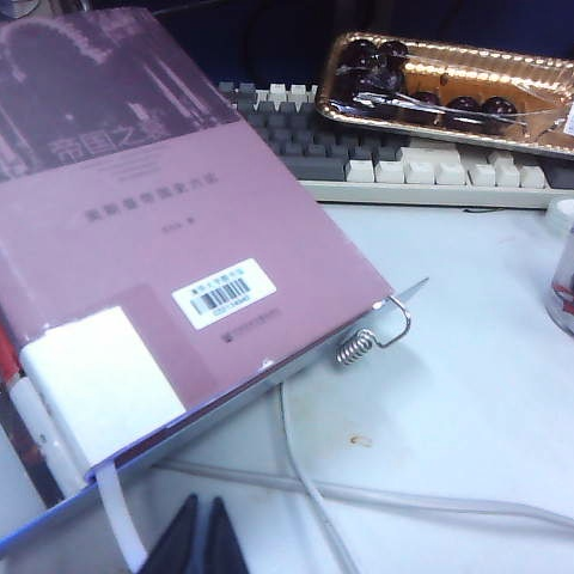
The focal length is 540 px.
Determine whether the mauve book seen at (x=105, y=229) is positioned to the right of the gripper in the frame.

No.

distance from camera to the mauve book seen at (x=105, y=229) (mm)? Number only.

215

